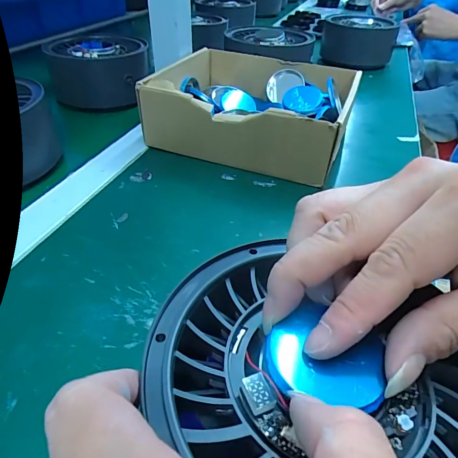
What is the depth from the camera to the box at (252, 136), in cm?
41.4
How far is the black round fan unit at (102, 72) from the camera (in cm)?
50.5
